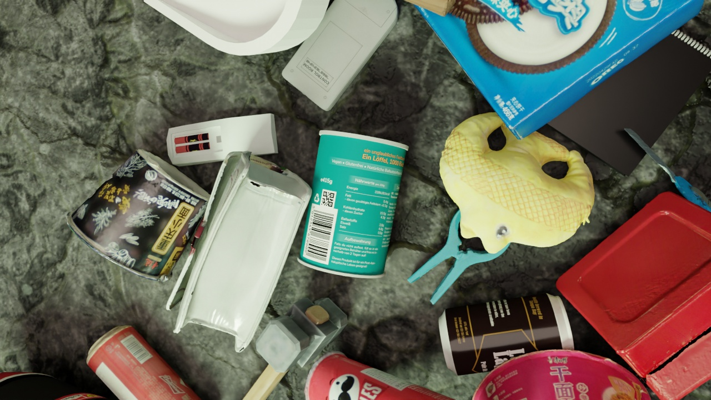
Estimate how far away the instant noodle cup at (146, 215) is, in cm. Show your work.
Opposite edges: (71, 212), (170, 277)
True size across the view ≈ 14.1 cm
Size in the image = √((170 − 71)² + (277 − 212)²) = 118 px
Focal length ≈ 510 px
Distance from the camera = focal length × true size ÷ size in the image = 510 × 14.1 ÷ 118 = 60.9 cm
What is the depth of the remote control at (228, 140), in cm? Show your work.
Opposite edges: (167, 147), (276, 132)
True size across the view ≈ 13.8 cm
Size in the image = √((276 − 167)² + (147 − 132)²) = 110 px
Distance from the camera = focal length × true size ÷ size in the image = 510 × 13.8 ÷ 110 = 64.0 cm
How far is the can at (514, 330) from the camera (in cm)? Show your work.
Opposite edges: (441, 344), (570, 324)
True size across the view ≈ 14.0 cm
Size in the image = √((570 − 441)² + (344 − 324)²) = 131 px
Distance from the camera = focal length × true size ÷ size in the image = 510 × 14.0 ÷ 131 = 54.5 cm
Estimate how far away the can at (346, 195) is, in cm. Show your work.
Opposite edges: (364, 135), (340, 275)
True size across the view ≈ 15.8 cm
Size in the image = √((364 − 340)² + (275 − 135)²) = 142 px
Distance from the camera = focal length × true size ÷ size in the image = 510 × 15.8 ÷ 142 = 56.7 cm
